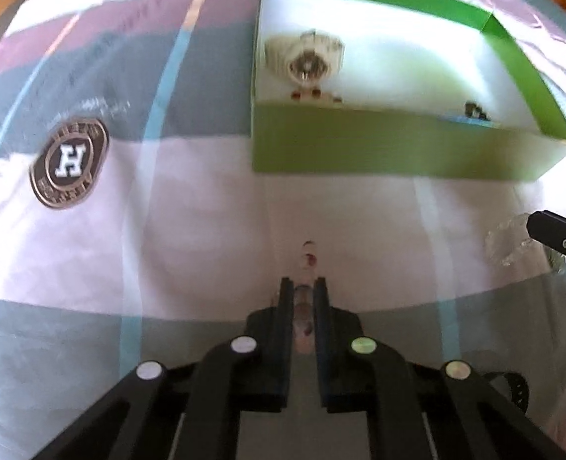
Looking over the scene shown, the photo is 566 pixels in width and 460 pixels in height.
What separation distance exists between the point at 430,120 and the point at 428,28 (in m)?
0.227

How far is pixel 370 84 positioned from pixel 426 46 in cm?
12.9

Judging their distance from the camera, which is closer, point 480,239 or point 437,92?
point 480,239

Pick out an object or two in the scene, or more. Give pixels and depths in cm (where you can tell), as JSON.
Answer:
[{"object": "pink bead bracelet", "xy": [309, 252]}, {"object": "bed", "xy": [201, 216], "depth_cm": 19.8}]

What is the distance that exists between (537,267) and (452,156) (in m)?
0.137

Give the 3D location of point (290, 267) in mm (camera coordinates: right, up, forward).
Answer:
(4, -24, 190)

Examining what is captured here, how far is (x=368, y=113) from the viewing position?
0.502 feet

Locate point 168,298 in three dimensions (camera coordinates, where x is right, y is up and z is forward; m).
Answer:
(-0.071, -0.043, 0.177)

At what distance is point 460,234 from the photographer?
20.8 centimetres

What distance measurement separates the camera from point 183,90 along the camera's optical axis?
0.774 ft

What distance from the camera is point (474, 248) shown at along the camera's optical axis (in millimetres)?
204

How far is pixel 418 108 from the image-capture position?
0.817 ft

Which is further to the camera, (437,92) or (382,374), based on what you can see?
(437,92)

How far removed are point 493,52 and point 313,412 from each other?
0.405m

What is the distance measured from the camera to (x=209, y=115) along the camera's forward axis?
22.8 centimetres

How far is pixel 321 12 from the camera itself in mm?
269

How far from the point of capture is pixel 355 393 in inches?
2.70

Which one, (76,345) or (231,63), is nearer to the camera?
(76,345)
